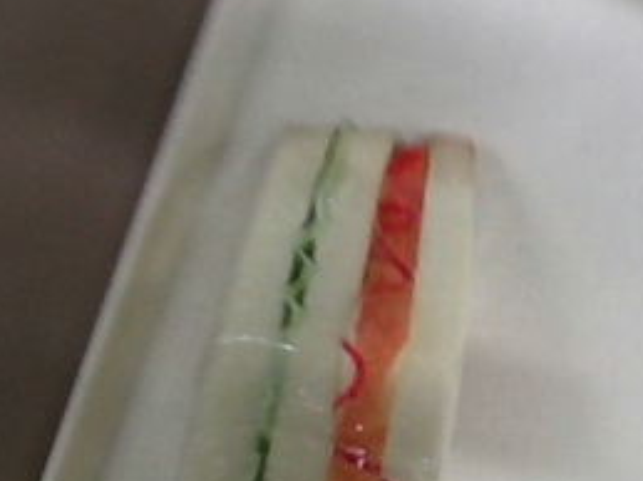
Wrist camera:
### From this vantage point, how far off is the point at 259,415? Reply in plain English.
The point at 259,415 sits about 19.6 centimeters away.

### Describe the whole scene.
A layered sandwich with pale bread lies on a white surface with a raised edge, running off the bottom of the photo. One layer of filling is green and the other is red-orange with thin dark pink shreds. A dark brownish-grey area fills the left side, and the image is somewhat blurry.

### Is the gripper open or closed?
Can't tell; no gripper visible

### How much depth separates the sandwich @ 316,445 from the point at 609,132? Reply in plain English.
Just about 3.2 centimeters.

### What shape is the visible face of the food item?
It is a long, roughly rectangular strip with straight sides.

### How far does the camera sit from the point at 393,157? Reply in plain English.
Roughly 22.9 centimeters from the viewpoint.

